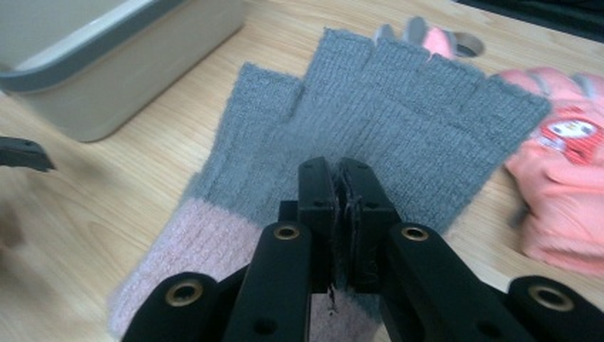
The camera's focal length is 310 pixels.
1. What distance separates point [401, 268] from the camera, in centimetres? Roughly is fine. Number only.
6
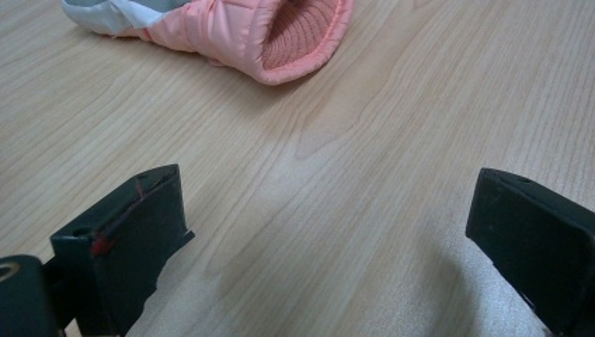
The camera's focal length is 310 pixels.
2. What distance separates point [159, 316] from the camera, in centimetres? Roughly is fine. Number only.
11
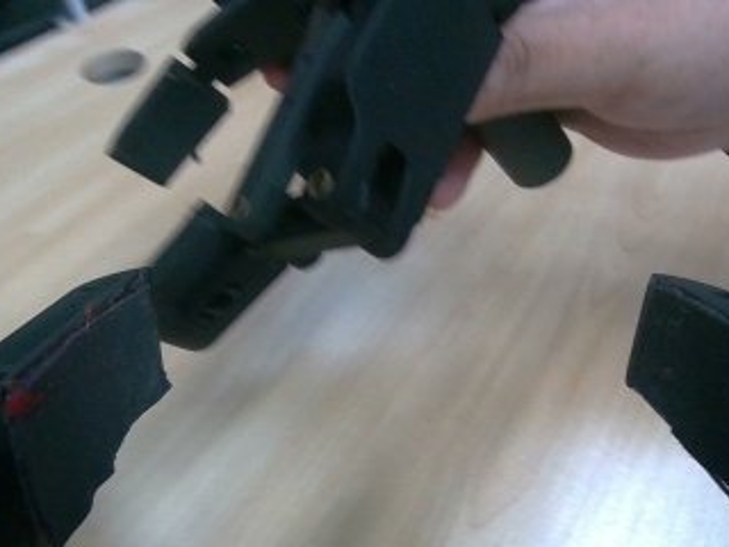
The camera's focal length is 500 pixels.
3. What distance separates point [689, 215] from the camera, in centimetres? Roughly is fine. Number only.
30
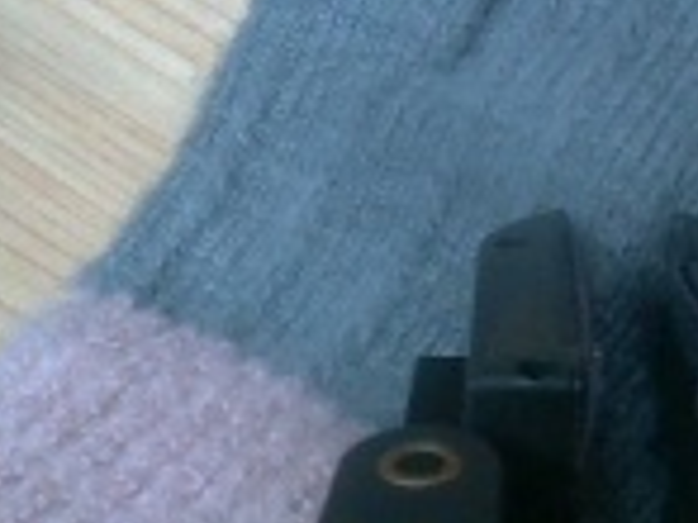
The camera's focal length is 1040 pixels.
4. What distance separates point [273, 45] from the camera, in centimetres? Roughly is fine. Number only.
12
